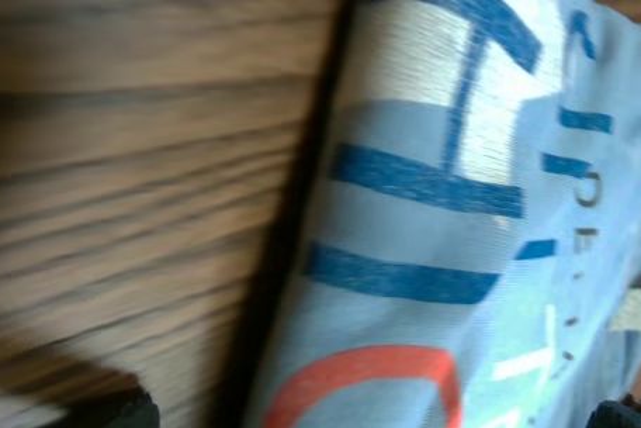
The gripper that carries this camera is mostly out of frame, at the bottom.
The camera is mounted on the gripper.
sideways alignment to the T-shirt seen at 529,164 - right: 41 millimeters
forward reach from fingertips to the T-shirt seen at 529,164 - 44 millimeters
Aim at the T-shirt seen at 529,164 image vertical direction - up
